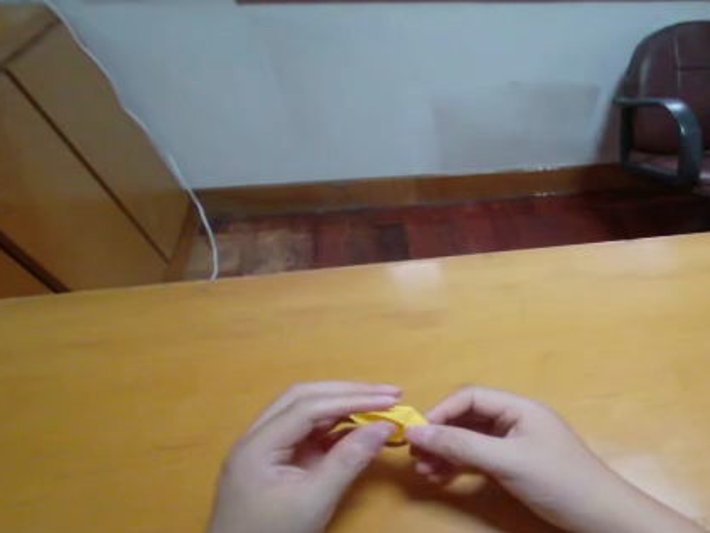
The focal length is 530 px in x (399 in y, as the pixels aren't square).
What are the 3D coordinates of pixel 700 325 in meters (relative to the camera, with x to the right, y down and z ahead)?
(0.300, 0.063, 0.404)

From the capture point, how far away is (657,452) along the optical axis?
31.2 cm

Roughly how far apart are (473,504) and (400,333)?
0.648ft

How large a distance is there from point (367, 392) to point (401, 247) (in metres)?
1.436

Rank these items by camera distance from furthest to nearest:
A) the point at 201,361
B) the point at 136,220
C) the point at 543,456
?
1. the point at 136,220
2. the point at 201,361
3. the point at 543,456

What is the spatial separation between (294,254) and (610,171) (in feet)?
3.765

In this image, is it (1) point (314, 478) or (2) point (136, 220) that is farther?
(2) point (136, 220)

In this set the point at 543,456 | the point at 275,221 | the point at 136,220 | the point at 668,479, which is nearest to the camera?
the point at 543,456

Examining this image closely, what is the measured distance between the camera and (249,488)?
267 mm

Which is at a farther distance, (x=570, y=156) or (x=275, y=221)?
(x=275, y=221)

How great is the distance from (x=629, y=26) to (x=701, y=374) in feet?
5.383

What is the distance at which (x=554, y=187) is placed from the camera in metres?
1.827

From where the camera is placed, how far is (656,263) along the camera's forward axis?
1.598 ft

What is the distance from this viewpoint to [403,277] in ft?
1.714

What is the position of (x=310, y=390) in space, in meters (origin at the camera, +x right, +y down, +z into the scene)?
(-0.024, 0.089, 0.297)

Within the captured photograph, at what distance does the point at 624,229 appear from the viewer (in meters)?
1.759

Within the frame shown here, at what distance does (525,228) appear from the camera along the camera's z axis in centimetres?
171.2

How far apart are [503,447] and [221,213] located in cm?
194.6

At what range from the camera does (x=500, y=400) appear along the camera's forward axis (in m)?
0.291

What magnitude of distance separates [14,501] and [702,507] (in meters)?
0.448

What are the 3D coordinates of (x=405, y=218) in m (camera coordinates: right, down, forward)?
(0.171, -0.210, 1.832)

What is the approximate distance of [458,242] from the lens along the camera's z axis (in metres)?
1.674

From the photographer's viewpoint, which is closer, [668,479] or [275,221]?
[668,479]
